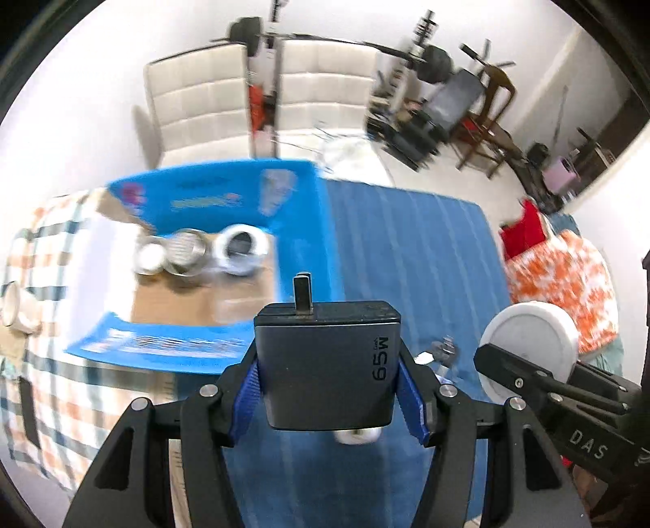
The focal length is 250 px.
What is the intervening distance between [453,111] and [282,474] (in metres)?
2.012

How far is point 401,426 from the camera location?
1.029 feet

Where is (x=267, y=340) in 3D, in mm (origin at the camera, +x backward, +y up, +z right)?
(-94, -25, -24)

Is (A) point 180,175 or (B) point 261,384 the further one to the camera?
(A) point 180,175

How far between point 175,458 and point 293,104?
112.6 cm

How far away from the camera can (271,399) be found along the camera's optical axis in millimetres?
96

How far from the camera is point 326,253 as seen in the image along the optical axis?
265 millimetres

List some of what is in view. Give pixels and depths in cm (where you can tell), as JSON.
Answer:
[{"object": "white padded sofa", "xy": [211, 98], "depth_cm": 70.4}, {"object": "open blue box", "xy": [211, 203], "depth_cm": 32.7}, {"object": "wooden chair", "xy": [491, 109]}, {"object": "checked cloth", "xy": [45, 365]}]

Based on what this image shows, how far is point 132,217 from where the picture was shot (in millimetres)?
301

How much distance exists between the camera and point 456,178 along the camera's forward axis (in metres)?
1.679

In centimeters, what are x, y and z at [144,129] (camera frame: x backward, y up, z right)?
(-77.9, 68.1, -85.5)

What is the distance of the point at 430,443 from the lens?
61 mm

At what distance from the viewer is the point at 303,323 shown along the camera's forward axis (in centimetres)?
9.4

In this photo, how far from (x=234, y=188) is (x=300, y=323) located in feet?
0.950

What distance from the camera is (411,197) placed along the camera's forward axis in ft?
1.621

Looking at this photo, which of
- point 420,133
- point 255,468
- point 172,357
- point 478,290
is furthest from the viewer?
point 420,133

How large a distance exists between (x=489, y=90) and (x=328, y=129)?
136.1cm
